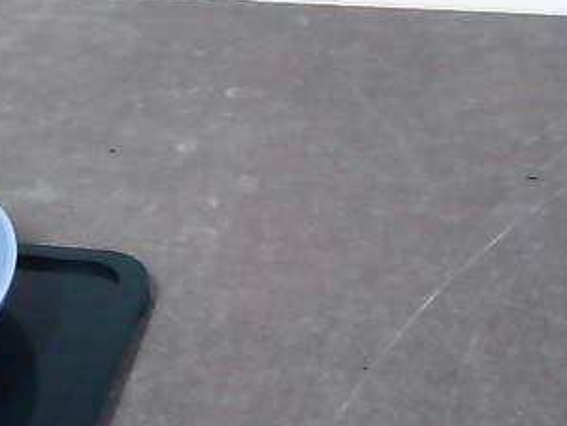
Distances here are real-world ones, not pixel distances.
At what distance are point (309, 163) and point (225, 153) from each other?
0.05m

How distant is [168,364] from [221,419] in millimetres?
35

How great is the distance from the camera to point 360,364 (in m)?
0.33

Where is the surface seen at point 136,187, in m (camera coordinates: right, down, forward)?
(-0.076, -0.013, 0.435)

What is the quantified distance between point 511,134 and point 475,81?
82 mm

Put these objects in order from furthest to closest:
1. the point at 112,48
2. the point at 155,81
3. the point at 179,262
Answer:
the point at 112,48 → the point at 155,81 → the point at 179,262

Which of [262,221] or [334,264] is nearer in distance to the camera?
[334,264]

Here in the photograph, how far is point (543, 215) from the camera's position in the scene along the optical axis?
43.1cm

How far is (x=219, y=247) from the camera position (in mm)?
390

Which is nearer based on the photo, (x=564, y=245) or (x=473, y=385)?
(x=473, y=385)

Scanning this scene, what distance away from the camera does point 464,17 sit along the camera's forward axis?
0.70 metres

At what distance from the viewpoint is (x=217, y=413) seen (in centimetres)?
29.6

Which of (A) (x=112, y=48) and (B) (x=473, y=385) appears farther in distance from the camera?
(A) (x=112, y=48)

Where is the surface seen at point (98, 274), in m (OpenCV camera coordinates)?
(-0.079, 0.026, 0.358)

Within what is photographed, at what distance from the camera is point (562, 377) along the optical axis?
32.5cm

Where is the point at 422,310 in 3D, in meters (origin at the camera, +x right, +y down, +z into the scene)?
(0.058, 0.041, 0.358)

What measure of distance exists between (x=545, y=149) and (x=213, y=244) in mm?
213

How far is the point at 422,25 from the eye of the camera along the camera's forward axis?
68.5cm

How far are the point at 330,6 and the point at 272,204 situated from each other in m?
0.33

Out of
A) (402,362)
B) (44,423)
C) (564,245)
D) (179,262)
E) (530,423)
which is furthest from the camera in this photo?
(564,245)

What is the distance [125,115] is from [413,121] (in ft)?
0.57

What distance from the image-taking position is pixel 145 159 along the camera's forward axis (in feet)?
1.52

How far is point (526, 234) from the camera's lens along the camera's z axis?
41.5cm
